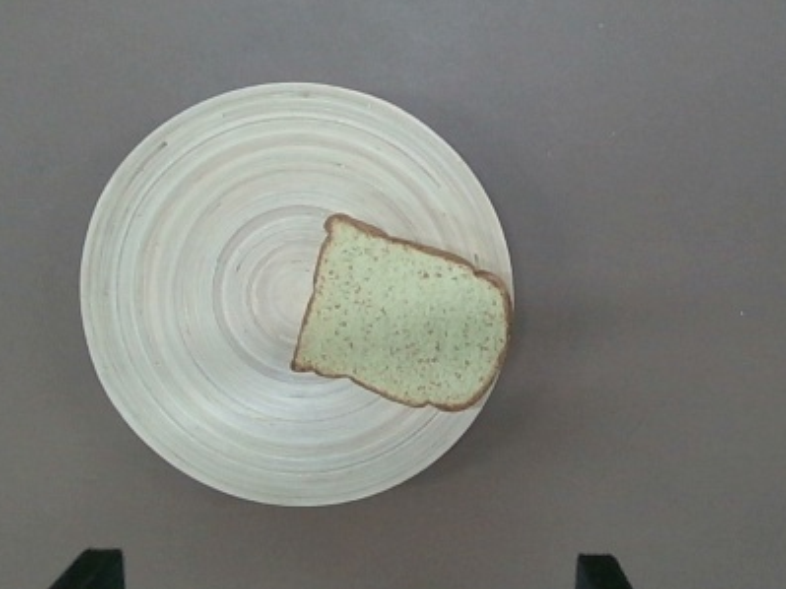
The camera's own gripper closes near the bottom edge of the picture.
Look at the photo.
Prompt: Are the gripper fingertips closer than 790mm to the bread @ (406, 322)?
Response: yes

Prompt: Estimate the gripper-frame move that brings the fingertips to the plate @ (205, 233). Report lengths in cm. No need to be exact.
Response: 13 to the left, then 6 up, then 38 forward

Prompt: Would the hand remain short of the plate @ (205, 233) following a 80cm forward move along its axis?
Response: no

